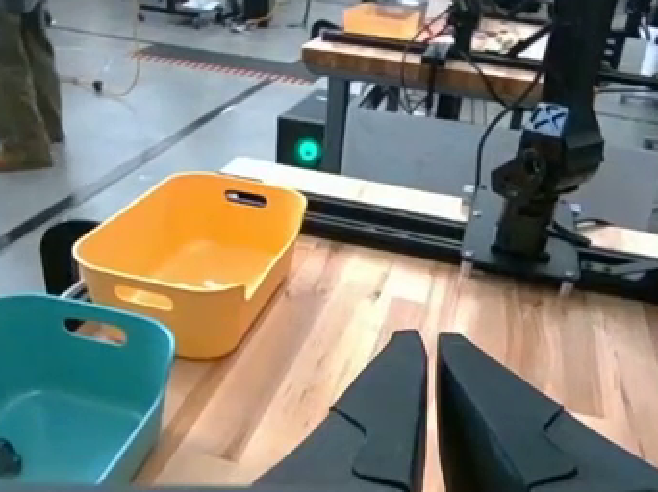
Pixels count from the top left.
Q: For alignment with the teal tray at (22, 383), how much vertical motion in the tool frame does the gripper need?
A: down 18.1 cm
Q: From the jaws, how far left or right is the teal tray?
A: left 26.7 cm
Q: remaining TCP advance to the teal tray?
A: around 28.8 cm
